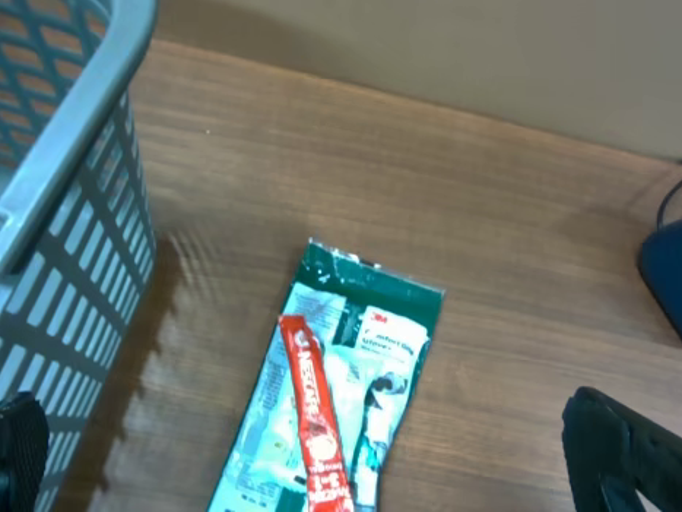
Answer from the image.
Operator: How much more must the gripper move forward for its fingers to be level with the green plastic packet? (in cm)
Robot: About 29.5 centimeters, forward only.
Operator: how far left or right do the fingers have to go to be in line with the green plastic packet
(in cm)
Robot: Just about 4.6 centimeters right.
